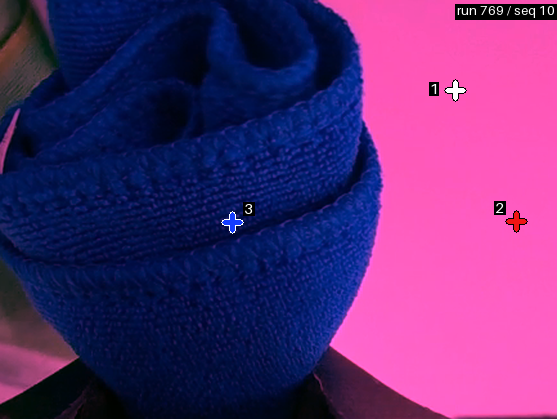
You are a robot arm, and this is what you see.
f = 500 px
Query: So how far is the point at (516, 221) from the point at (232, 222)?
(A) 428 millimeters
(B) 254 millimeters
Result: (A) 428 millimeters
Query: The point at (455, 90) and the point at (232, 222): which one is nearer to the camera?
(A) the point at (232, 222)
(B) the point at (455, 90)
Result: (A) the point at (232, 222)
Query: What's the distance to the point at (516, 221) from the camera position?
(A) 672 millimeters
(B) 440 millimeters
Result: (B) 440 millimeters
